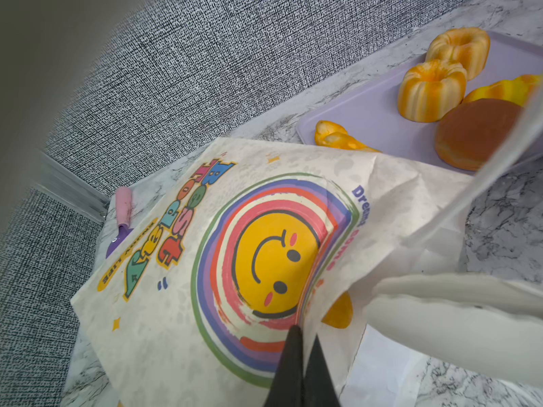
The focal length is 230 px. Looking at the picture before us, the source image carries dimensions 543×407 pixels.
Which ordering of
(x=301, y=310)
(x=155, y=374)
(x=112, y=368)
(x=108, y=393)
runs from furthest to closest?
(x=108, y=393) > (x=112, y=368) > (x=155, y=374) > (x=301, y=310)

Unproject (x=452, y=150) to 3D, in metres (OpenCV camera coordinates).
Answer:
(0.219, -0.060, 0.250)

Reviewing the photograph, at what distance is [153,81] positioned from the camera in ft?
1.57

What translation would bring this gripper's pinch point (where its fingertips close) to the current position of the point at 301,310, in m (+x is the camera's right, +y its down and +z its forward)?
(0.002, -0.009, 0.007)

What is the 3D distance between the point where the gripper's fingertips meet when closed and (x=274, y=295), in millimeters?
27

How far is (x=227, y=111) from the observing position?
535mm

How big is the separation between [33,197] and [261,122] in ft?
1.48

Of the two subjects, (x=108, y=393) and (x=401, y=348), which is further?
(x=108, y=393)

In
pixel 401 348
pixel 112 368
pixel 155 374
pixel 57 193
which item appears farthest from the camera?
pixel 57 193

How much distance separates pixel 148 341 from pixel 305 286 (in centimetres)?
10.8

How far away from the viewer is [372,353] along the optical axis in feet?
0.65

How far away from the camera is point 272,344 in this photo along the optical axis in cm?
10.6

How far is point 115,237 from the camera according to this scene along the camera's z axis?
1.470 feet

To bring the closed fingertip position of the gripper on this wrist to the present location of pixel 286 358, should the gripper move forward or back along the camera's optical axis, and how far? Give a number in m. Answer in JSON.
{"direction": "back", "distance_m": 0.019}

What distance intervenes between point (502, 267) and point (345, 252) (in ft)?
0.70

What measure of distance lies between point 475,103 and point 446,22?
335 millimetres

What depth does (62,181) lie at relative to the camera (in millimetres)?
530

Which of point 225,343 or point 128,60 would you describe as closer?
point 225,343

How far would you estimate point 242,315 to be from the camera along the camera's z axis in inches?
4.72

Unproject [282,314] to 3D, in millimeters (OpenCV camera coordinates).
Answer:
(6, 51, 110)

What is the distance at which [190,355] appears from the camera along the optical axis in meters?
0.13

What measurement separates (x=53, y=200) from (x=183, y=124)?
292mm

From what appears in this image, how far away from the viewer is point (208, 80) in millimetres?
494

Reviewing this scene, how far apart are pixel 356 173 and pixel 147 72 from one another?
48.8 cm

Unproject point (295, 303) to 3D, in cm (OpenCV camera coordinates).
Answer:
(1.2, 4.5, 10.8)

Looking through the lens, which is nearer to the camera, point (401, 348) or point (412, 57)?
point (401, 348)

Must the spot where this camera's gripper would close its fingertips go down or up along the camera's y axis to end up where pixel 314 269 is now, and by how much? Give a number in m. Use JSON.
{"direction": "up", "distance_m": 0.024}
